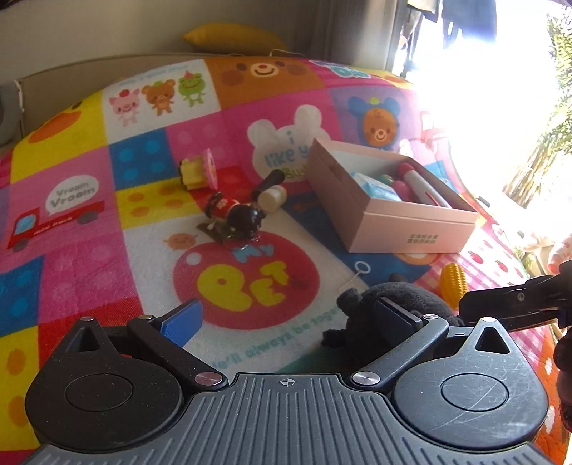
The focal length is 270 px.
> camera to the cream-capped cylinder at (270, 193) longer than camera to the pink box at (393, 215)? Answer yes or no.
yes
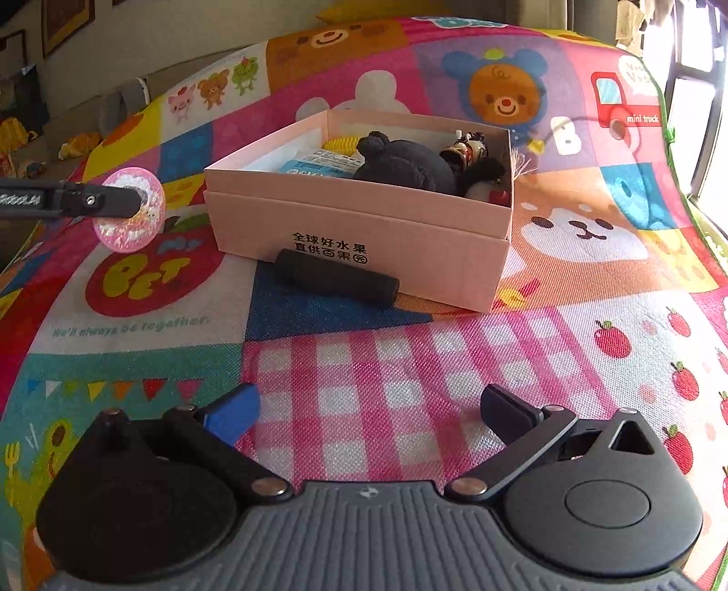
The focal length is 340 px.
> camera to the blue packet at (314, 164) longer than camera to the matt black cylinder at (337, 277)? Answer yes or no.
yes
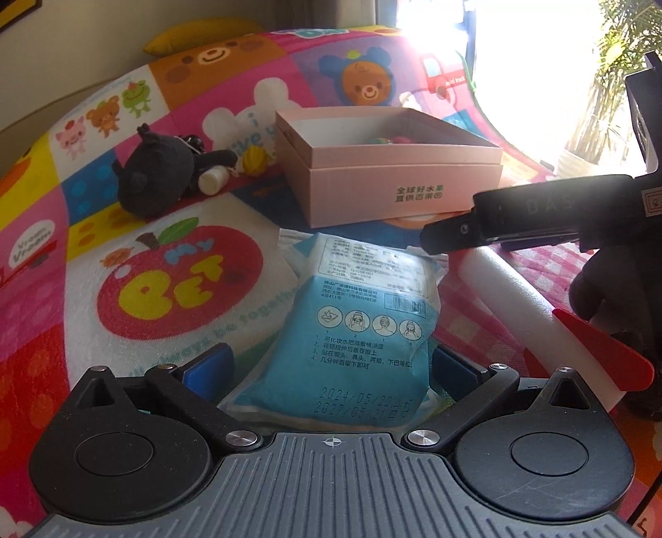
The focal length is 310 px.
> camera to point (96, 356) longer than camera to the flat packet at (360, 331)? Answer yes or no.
yes
